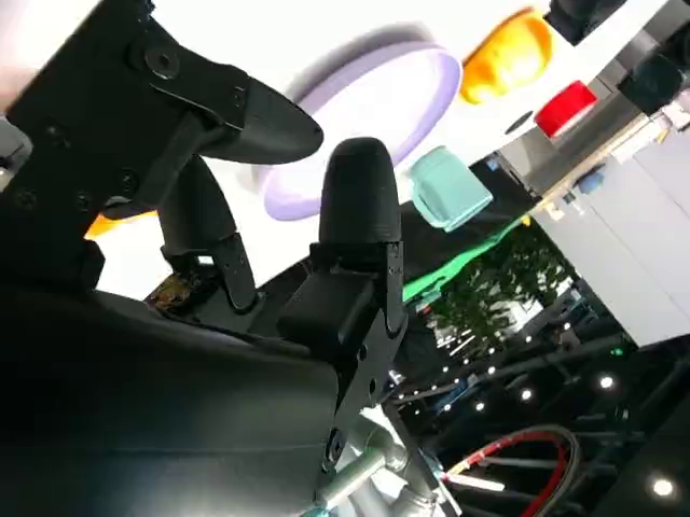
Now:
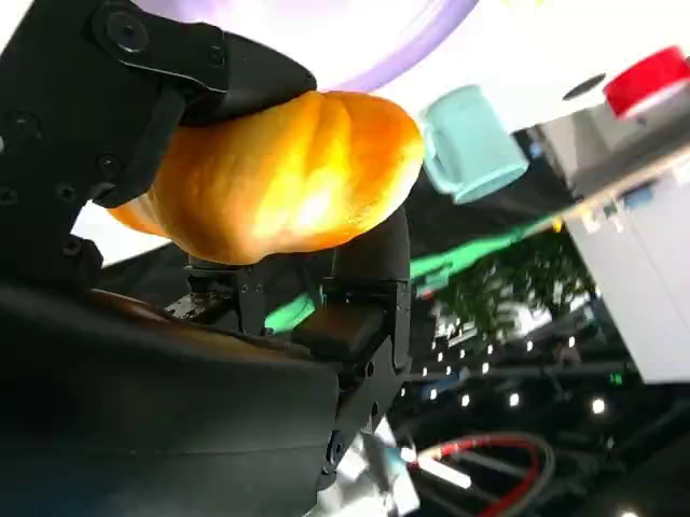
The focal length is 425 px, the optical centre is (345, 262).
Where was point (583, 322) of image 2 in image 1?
[573, 304]
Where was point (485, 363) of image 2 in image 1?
[490, 365]
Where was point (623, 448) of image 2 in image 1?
[639, 417]
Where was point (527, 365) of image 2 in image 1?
[530, 358]
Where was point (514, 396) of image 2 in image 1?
[526, 391]
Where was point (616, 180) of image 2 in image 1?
[565, 174]
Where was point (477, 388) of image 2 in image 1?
[487, 391]
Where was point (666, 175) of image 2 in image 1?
[608, 158]
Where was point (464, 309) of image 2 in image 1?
[458, 316]
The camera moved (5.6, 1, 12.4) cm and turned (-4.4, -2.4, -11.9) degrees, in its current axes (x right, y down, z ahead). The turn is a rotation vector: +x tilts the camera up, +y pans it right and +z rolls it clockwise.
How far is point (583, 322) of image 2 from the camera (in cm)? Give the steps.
In image 1: (573, 304)
Lens distortion: small
Corrected for the turn = (573, 304) rotated by (4.4, 2.4, 11.9) degrees = (584, 321)
Shift in x = 584 − 583 = 1 px, too small to triangulate
Estimated depth ≈ 389.7 cm
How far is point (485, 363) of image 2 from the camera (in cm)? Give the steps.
In image 1: (490, 365)
Lens distortion: small
Corrected for the turn = (490, 365) rotated by (4.4, 2.4, 11.9) degrees = (486, 362)
Shift in x = 486 − 485 = 1 px, too small to triangulate
Estimated depth ≈ 447.2 cm
